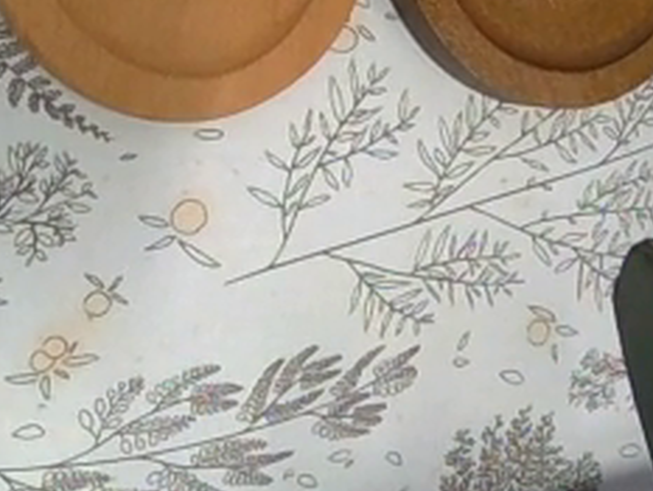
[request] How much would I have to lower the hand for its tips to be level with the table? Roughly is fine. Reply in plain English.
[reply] I'd estimate 97 mm.
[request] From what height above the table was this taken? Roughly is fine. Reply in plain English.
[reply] The camera is at 229 mm.
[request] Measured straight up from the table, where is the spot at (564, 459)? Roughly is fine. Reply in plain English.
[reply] It's 0 mm up.
